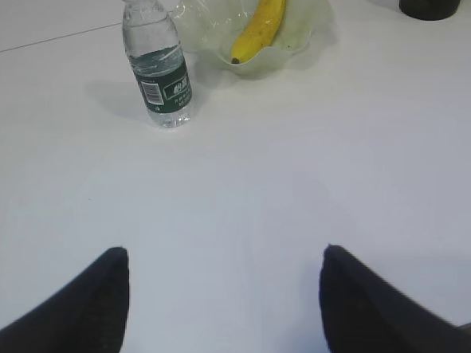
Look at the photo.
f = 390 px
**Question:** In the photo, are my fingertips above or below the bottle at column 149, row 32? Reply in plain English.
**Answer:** The fingertips appear below the bottle at column 149, row 32 in the photo.

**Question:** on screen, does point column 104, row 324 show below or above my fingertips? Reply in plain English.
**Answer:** In the image, point column 104, row 324 is below the fingertips.

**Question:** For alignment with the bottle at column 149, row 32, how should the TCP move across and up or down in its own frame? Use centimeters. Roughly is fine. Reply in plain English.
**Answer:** The in-plane displacement from the gripper axis to the bottle at column 149, row 32 amounts to 7 cm left and 6 cm up.

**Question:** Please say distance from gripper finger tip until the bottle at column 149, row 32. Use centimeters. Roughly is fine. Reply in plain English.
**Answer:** From the end effector fingertips to the bottle at column 149, row 32 it is 32 cm.

